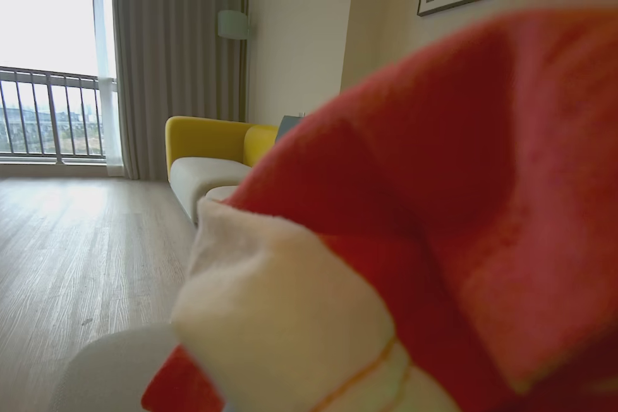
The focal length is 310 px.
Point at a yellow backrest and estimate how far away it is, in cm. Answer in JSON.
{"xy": [260, 134], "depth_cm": 241.1}
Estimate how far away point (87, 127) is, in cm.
316.6
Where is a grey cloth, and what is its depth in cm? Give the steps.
Position in the image: (179, 64)
Edges: (119, 91), (243, 85)
Size in the image = √((243 − 119)² + (91 − 85)²) = 124 px
True size ≈ 129.5 cm
Distance = focal length × true size ÷ size in the image = 310 × 129.5 ÷ 124 = 323.8 cm
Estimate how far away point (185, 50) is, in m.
3.274
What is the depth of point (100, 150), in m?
3.279
